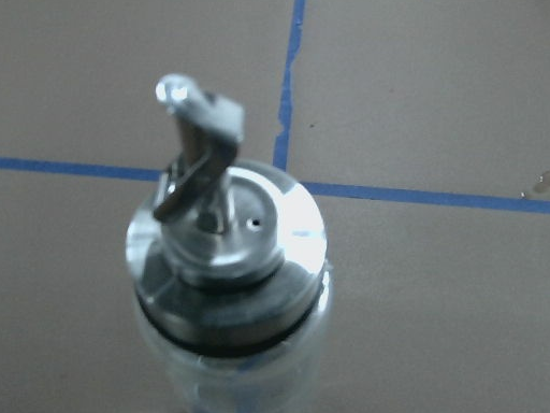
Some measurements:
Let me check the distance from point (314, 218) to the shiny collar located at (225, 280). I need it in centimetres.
3.0 cm
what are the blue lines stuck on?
a flat grey-brown surface
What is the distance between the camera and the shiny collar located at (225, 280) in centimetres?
11.4 cm
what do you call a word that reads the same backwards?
a palindrome
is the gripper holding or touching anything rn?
No gripper fingers are visible, so I can't tell if it's holding or touching anything.
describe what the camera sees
A clear container with a shiny metal pourer top, seen from above, in front of a grey-brown surface marked with crossing blue tape lines.
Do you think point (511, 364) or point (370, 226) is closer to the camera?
point (511, 364)
